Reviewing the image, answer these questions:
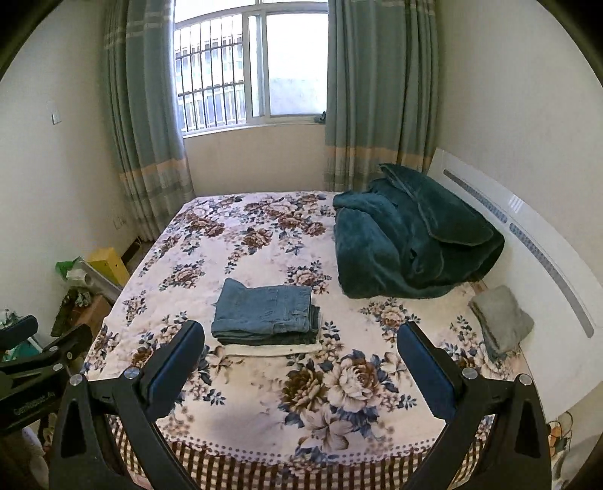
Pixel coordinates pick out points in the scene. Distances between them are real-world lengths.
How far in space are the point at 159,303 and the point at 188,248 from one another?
392 mm

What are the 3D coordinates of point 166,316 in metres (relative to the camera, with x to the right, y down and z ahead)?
(-0.544, 0.244, 0.812)

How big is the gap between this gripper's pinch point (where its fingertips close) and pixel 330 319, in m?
0.741

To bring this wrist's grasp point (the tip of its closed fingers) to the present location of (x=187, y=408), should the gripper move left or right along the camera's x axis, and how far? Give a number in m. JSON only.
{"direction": "left", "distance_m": 0.344}

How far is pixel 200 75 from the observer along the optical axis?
1435mm

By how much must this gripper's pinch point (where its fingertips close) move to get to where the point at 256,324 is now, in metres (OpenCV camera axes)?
(-0.132, 0.164, 0.527)

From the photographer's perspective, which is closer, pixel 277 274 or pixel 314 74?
pixel 277 274

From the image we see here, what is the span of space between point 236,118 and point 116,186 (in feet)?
4.278

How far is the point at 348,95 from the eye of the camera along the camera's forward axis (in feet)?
4.332

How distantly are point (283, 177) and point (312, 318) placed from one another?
4.614ft

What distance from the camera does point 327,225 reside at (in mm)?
1295

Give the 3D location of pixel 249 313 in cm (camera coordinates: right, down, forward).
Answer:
(-16.2, 17.8, 70.2)

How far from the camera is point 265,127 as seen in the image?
1.586 meters

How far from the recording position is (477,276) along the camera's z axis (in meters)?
0.934

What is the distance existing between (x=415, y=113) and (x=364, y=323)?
5.011 ft

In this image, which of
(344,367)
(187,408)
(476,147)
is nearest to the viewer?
(187,408)

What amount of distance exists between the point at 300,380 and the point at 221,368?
25.7 centimetres

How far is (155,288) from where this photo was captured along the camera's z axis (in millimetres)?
941

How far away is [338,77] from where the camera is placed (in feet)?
4.056

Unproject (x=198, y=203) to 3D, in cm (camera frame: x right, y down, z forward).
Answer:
(-77.1, -39.4, 160.4)

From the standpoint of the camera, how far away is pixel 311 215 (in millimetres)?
1381

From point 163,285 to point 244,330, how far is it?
576 mm

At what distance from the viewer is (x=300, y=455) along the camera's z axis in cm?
45.3

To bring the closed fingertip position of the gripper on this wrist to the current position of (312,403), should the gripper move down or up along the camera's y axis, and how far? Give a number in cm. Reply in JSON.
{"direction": "down", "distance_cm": 39.4}

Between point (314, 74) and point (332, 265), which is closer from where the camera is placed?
point (332, 265)

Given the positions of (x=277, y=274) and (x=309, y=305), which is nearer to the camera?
(x=309, y=305)

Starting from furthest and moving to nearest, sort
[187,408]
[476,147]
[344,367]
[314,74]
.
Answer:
1. [314,74]
2. [476,147]
3. [344,367]
4. [187,408]
